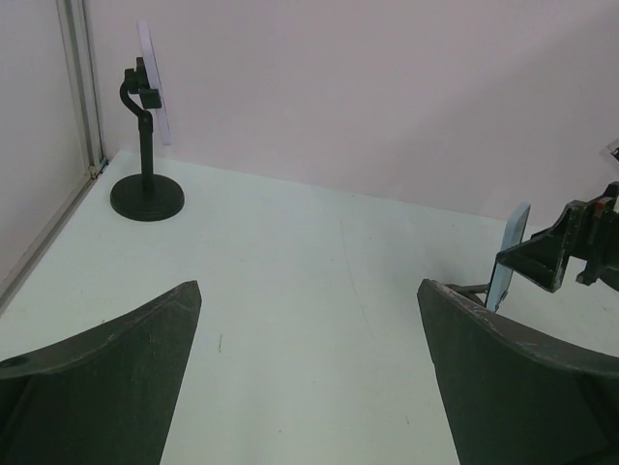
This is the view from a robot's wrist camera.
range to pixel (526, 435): 74 millimeters
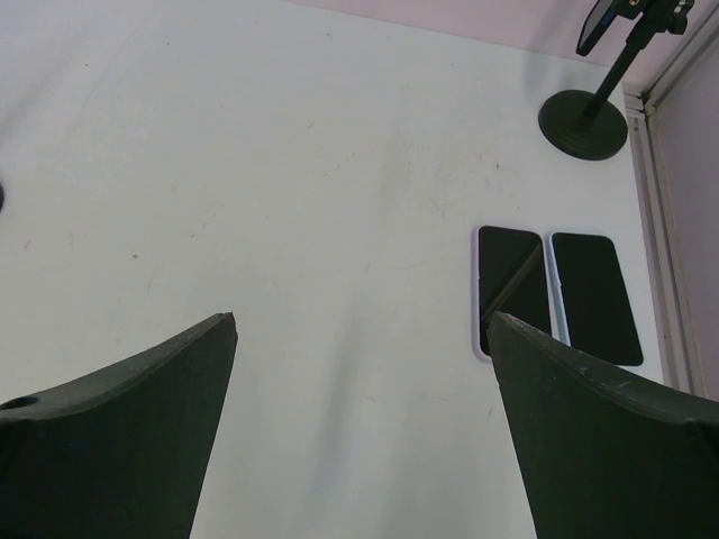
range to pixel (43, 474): 62 millimeters
